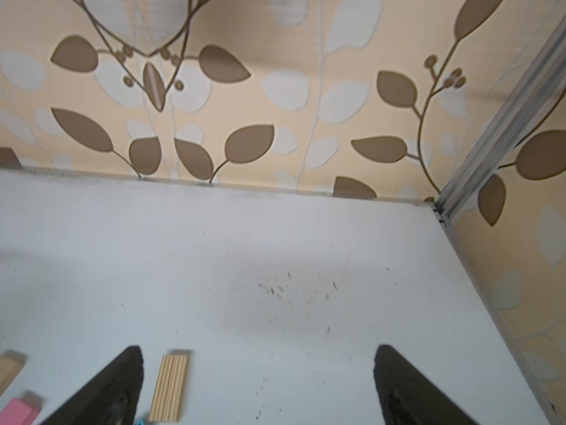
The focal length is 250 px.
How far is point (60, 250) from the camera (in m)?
0.427
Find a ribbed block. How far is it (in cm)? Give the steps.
Location: (169, 386)
Edges: (156, 384), (184, 389)
Size in pixels = √((184 − 156)² + (389 − 384)²) = 28 px
Physical size ≈ 3.5 cm
Distance = focal length × physical size ÷ size in pixels = 250 × 3.5 ÷ 28 = 31.2 cm
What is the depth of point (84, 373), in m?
0.307
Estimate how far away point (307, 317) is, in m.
0.365
